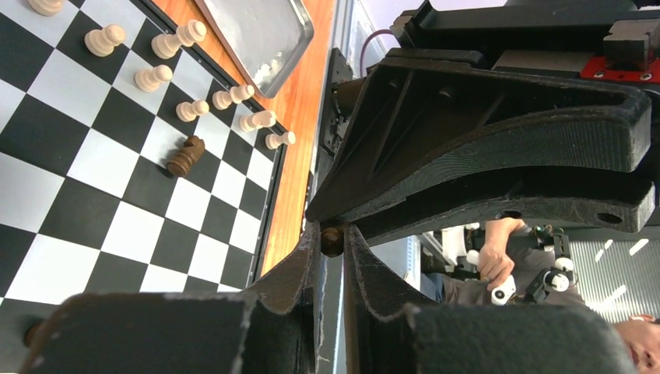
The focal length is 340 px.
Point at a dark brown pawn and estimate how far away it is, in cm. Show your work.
Pixel: (186, 156)
Endpoints: (172, 174), (201, 139)
Span in the image = √((201 - 172)² + (174 - 139)²) = 45 px
True span ≈ 3.7 cm
Distance from the camera = focal length · true span / span in the image = 340 · 3.7 / 45 = 28.0 cm
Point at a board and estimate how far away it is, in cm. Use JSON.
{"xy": [115, 227], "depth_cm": 22.8}
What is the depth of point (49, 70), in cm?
20.3
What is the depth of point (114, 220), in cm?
22.7
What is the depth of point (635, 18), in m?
0.09
